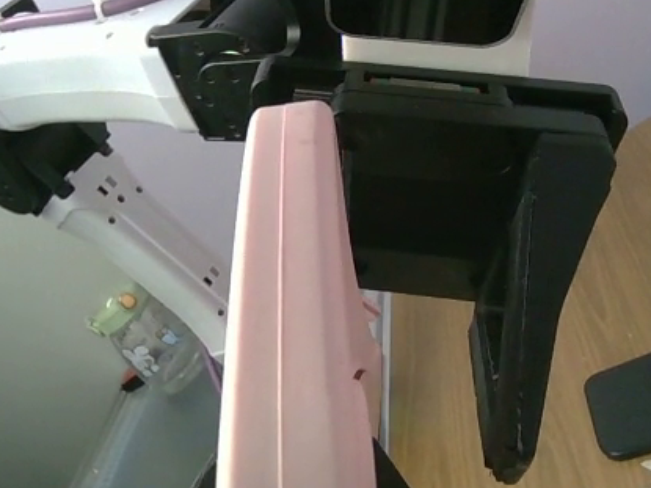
Operator: What distance is the point at <614, 465> from the camera at?
A: 15 in
B: 29 in
Robot: A
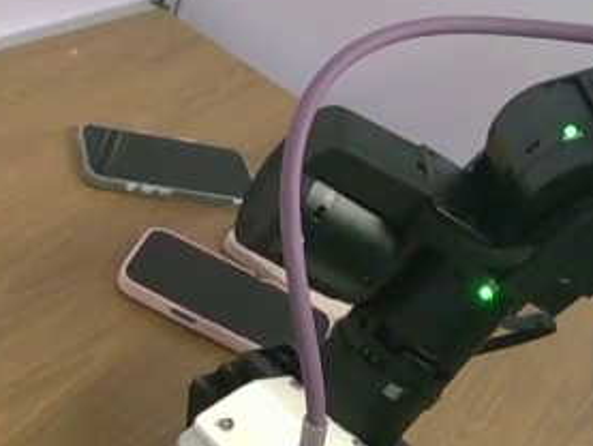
Operator: What distance is the point at <213, 35> from the camera at?
A: 81 in
B: 19 in
C: 39 in
Robot: C
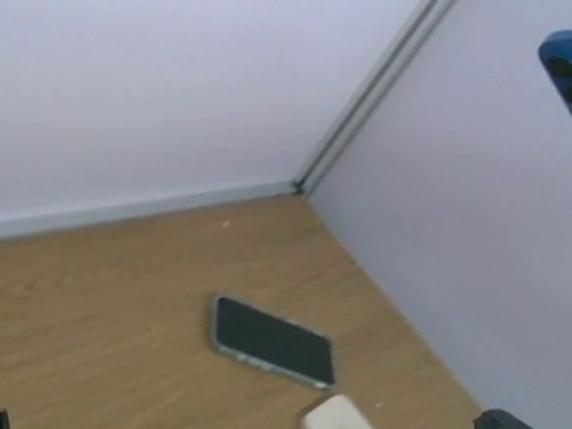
Operator: What distance is the point at <431, 315> from the camera at?
A: 141 in
B: 36 in
C: 72 in
Robot: B
